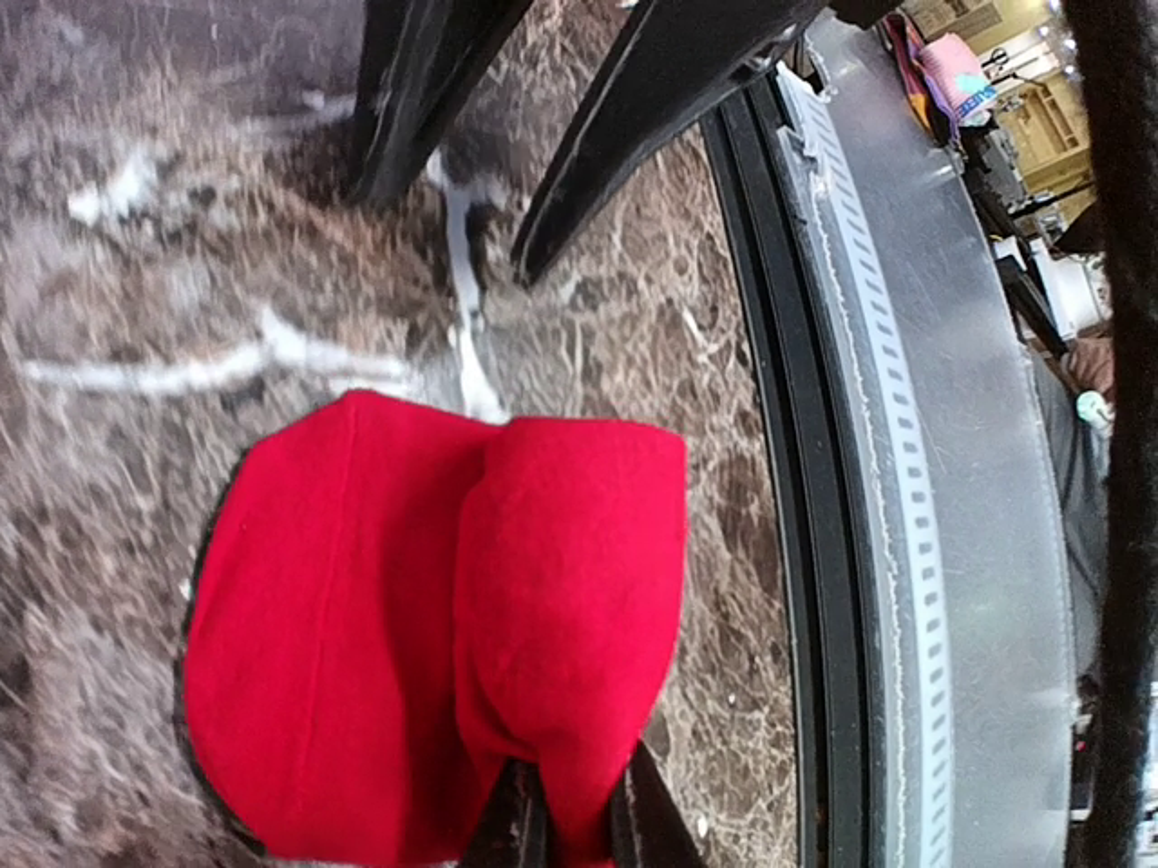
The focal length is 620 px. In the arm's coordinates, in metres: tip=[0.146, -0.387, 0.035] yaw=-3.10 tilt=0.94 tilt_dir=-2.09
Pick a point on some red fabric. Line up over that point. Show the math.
Red fabric: at (380, 604)
Where the gripper would land: (511, 745)
Error right in the image ~ -0.029 m
Error up in the image ~ 0.025 m
Image right, in the arm's axes = (cos(yaw), sin(yaw)) = (cos(-3.10), sin(-3.10)) = (-0.999, -0.042)
Image up, in the arm's axes = (-sin(yaw), cos(yaw)) = (0.042, -0.999)
Move = error right * image right + error up * image up = -0.029 * (-0.999, -0.042) + 0.025 * (0.042, -0.999) = (0.030, -0.024) m
New position = tip + move = (0.146, -0.387) + (0.030, -0.024) = (0.176, -0.411) m
Length of the move = sqrt(0.030**2 + (-0.024)**2) = 0.038 m
Lined up to begin with (within 0.02 m)? 0.038 >= 0.02, so no
